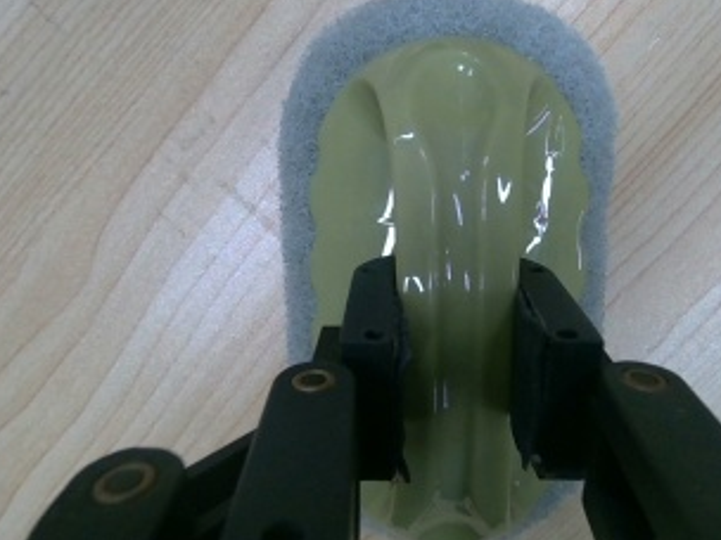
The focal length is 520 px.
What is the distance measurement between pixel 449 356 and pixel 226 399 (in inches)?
3.58

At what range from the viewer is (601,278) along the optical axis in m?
0.14

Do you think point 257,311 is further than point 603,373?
Yes

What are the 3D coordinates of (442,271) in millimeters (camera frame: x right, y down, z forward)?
(14, 0, 86)

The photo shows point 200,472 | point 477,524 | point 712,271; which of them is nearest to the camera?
point 200,472

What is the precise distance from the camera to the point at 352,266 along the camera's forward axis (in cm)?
11.0

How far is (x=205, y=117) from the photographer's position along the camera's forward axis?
143 mm

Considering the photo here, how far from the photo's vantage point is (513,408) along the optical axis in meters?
0.09

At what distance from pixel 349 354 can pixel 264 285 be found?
0.08m

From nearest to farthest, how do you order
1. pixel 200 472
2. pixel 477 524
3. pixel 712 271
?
pixel 200 472
pixel 477 524
pixel 712 271

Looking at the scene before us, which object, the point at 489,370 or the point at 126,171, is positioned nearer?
the point at 489,370

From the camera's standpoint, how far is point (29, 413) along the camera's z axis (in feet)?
0.54

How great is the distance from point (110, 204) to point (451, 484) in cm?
12.0

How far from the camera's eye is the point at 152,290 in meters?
0.15

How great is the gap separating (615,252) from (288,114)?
9.7 cm

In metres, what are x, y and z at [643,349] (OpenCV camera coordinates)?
(0.080, 0.023, 0.140)

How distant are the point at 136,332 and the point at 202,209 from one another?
0.138 feet

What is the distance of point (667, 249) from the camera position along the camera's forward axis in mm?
135

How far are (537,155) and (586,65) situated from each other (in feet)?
0.16

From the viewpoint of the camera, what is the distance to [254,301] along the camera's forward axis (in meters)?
0.15

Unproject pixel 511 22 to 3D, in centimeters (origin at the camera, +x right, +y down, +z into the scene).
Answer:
(3.4, -5.6, 11.4)

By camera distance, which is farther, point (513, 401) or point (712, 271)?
point (712, 271)

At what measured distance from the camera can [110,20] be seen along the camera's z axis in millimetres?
142
